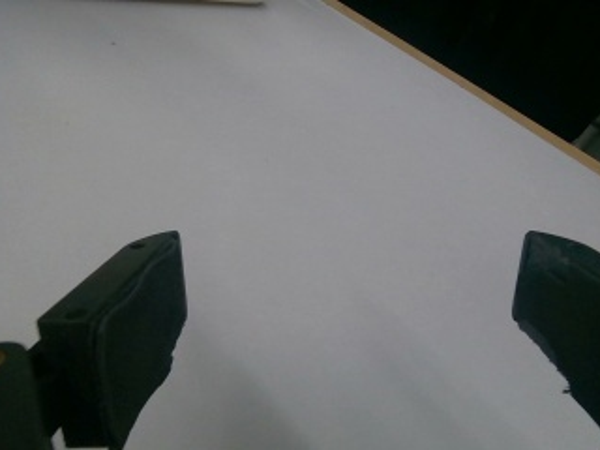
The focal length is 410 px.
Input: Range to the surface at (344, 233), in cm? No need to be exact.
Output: 20
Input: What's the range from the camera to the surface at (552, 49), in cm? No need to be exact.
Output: 131
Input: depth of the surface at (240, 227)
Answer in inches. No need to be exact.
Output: 7
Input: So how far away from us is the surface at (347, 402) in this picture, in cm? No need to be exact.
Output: 14
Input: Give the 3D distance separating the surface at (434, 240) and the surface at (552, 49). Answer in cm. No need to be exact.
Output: 145
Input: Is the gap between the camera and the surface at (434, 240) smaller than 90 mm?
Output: Nope
